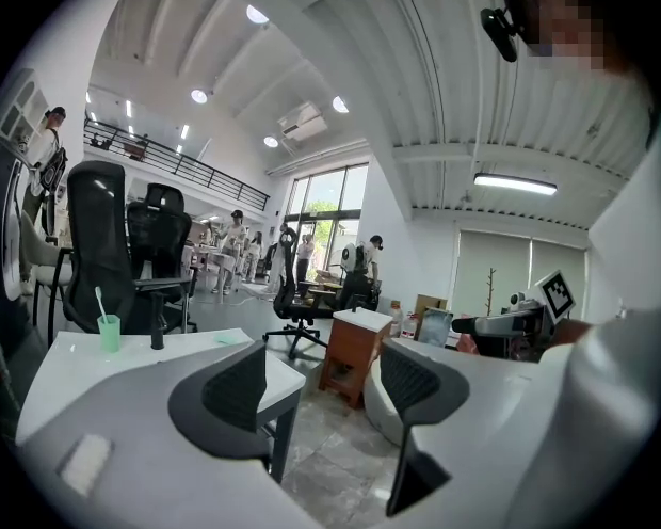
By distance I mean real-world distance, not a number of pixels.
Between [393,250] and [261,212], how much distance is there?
5.612 metres

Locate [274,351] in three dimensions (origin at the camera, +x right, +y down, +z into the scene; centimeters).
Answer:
(-51.4, 80.3, 133.2)

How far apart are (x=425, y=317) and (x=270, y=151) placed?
319.22 inches

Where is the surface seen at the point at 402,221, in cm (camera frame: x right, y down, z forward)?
(172.9, -103.9, 361.0)

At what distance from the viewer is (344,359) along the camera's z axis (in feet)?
4.068

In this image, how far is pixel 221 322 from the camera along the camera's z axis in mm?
1570

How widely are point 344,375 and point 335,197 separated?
5061 mm

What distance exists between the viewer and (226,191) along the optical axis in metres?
5.105

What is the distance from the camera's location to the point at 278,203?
633.3 cm

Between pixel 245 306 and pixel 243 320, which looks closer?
pixel 243 320

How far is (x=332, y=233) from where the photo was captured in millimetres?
5005

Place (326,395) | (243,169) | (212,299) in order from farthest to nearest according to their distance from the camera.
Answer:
(243,169), (212,299), (326,395)

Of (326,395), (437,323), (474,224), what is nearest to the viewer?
(326,395)

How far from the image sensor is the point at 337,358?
50.35 inches

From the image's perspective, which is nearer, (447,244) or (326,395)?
(326,395)

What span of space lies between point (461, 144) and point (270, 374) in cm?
266.1

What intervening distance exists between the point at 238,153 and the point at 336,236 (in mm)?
5127

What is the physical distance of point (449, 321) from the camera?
237.1cm

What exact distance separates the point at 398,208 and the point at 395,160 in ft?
6.630

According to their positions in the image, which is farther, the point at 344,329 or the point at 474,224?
the point at 474,224

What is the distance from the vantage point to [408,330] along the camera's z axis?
259.9 cm

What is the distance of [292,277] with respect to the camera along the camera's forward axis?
1.394m

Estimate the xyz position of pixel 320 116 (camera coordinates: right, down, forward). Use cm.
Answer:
(-29.1, -435.1, 373.4)
